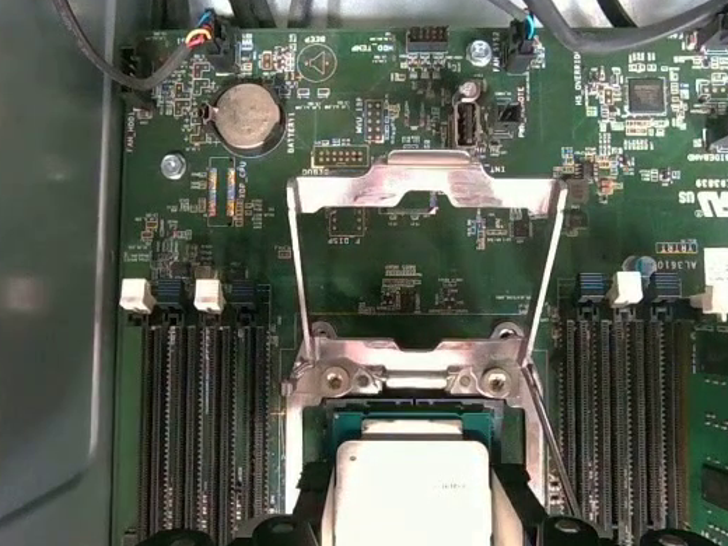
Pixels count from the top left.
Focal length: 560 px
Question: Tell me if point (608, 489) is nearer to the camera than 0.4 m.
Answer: Yep

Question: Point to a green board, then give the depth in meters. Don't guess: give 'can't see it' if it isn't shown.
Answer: (634, 164), 0.167 m

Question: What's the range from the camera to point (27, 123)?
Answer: Depth: 0.132 m.

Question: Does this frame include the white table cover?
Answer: Nope

